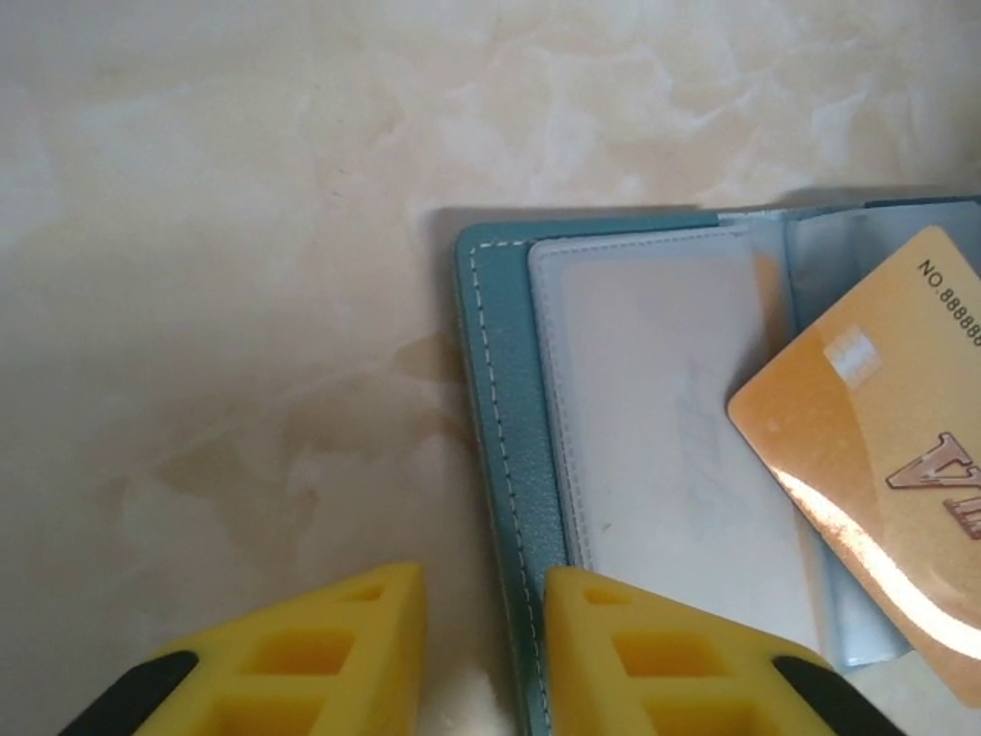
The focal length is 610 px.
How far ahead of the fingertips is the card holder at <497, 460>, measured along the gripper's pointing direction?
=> Roughly 0.011 meters.
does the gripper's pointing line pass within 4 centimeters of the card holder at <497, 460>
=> Yes.
